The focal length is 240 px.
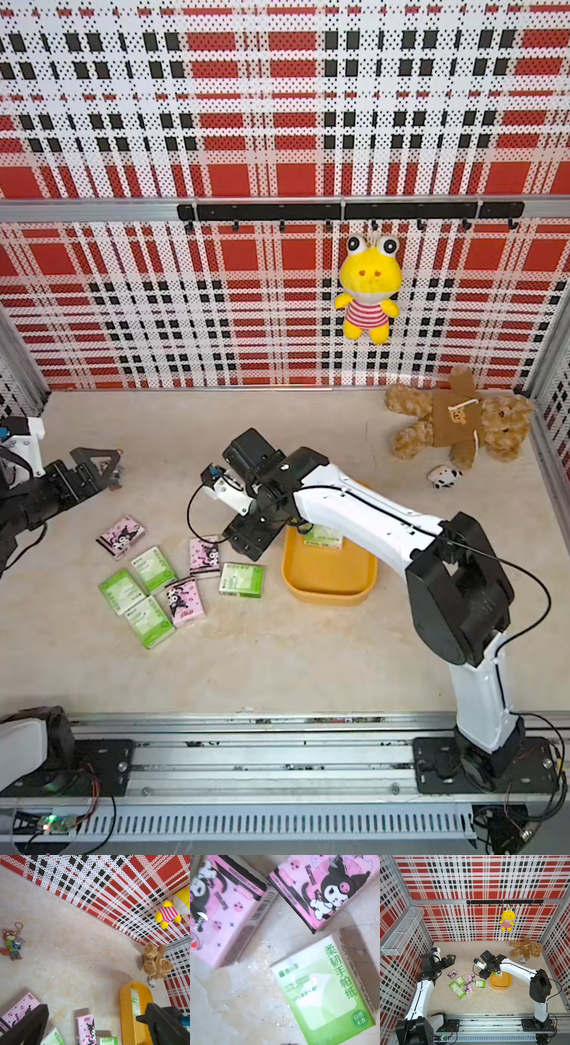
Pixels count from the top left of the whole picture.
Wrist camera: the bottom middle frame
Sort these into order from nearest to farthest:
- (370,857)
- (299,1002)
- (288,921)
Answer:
(370,857), (299,1002), (288,921)

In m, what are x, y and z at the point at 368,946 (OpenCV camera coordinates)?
(0.070, -0.002, 0.200)

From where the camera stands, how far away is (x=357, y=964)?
20.5 centimetres

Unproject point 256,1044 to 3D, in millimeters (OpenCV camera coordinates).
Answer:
(-21, 76, 244)

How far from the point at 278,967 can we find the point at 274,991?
0.04m

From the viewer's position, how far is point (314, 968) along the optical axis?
0.615ft

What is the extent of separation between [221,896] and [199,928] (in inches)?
1.13

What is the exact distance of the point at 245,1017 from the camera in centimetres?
24.5

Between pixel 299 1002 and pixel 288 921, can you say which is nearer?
pixel 299 1002

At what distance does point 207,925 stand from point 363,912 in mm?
119

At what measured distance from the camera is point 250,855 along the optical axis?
227 millimetres

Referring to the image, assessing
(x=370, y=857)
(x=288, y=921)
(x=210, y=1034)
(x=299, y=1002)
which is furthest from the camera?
(x=210, y=1034)

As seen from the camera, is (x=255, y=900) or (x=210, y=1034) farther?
(x=210, y=1034)

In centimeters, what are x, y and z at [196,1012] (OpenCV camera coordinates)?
(-7.0, 4.9, 26.1)

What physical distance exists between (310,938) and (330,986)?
4.9 cm

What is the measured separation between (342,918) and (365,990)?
2.40 inches

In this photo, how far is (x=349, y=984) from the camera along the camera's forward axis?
182 mm

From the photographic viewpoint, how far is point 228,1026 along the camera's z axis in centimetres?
25.2

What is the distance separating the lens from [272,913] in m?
0.23

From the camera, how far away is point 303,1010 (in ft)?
0.64

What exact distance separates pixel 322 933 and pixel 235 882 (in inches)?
2.98

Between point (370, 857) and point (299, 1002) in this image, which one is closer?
point (370, 857)

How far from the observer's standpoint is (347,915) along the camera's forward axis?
0.668 ft
